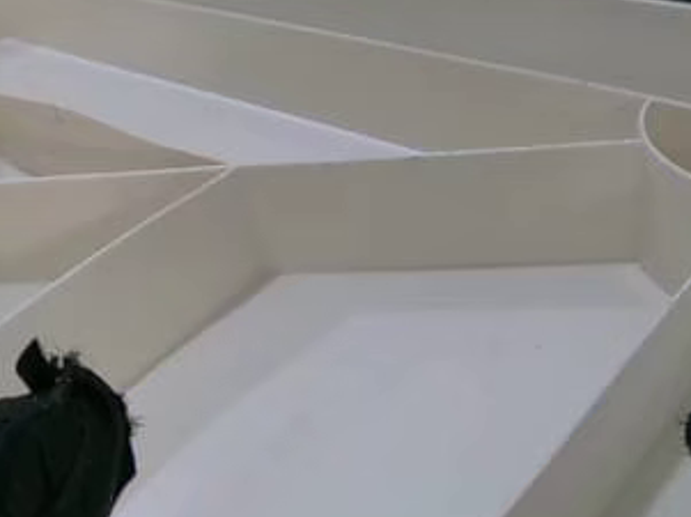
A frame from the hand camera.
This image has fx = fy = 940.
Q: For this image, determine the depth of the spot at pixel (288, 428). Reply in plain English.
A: The camera is 20.7 cm from the spot at pixel (288, 428).
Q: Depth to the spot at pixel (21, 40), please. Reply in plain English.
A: It's roughly 42.8 cm from the lens.
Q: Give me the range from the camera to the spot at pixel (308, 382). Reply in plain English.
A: About 21.8 cm from the camera.
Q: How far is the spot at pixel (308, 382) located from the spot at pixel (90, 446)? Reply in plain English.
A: Best guess: 12.7 cm.
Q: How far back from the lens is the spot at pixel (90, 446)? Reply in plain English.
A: That's 9.3 cm.
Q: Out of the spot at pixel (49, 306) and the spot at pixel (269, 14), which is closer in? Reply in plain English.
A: Going with the spot at pixel (49, 306).
